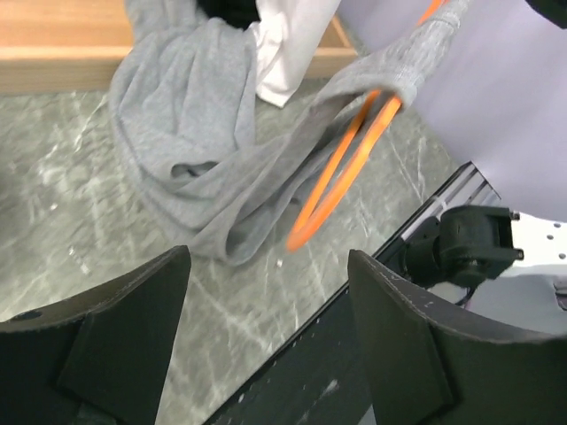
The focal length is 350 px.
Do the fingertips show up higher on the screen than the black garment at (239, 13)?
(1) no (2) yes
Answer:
1
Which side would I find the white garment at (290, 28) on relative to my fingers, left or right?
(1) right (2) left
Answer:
1
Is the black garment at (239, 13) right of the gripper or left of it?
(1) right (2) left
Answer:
2
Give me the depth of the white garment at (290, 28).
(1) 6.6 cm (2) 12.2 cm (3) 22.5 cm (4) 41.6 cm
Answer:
4
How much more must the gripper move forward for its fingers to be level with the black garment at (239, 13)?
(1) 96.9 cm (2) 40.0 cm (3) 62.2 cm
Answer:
2
